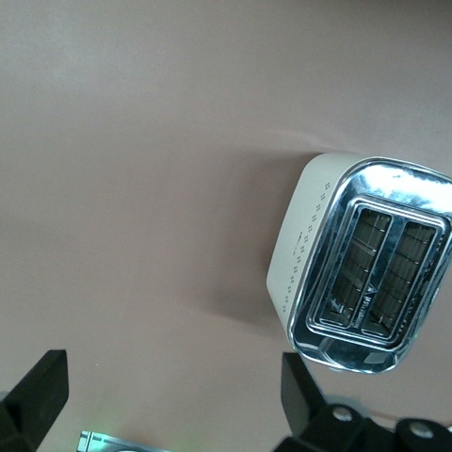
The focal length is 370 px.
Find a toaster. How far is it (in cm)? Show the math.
Pixel: (372, 228)
Opposite edges: (323, 363), (397, 160)
Apparent size = sqrt((397 - 323)^2 + (363 - 160)^2) = 216 px
Real size ≈ 24.6 cm
Depth = focal length * real size / apparent size = 370 * 24.6 / 216 = 42.1 cm
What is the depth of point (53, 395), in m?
0.14
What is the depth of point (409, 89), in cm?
52.5
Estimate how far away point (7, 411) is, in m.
0.11
